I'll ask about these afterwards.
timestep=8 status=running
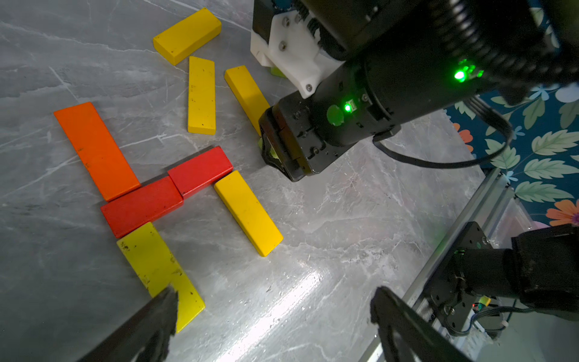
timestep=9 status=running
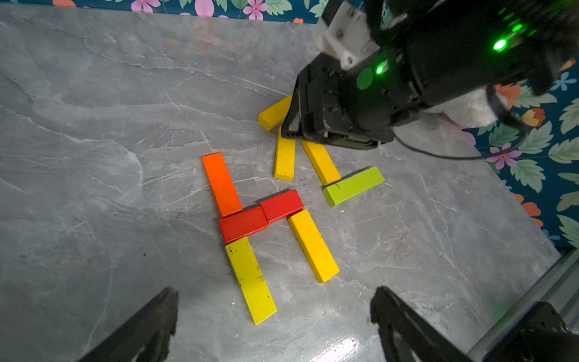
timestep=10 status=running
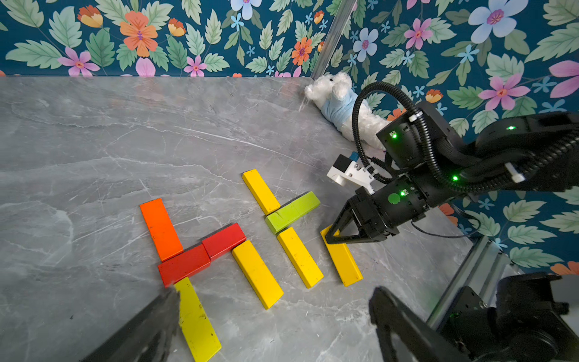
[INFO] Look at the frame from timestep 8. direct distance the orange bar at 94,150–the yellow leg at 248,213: 15.0 cm
